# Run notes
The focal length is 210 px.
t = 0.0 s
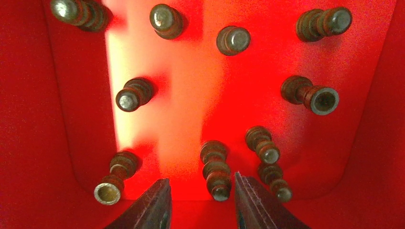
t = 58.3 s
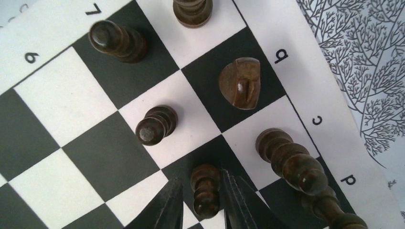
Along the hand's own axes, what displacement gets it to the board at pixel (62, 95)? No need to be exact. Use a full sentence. The arm brings its fingertips to the board at pixel (62, 95) by translating the gripper 7 cm to the left, 4 cm up and 2 cm forward.
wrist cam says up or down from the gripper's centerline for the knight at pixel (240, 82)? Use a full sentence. Per the wrist feed, pointing the jaws at the knight at pixel (240, 82) needs a move up.
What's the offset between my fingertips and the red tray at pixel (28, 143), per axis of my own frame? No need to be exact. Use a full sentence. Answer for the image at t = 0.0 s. To bring the fingertips to the red tray at pixel (28, 143), the gripper must move 9 cm to the left, 2 cm up and 1 cm forward.
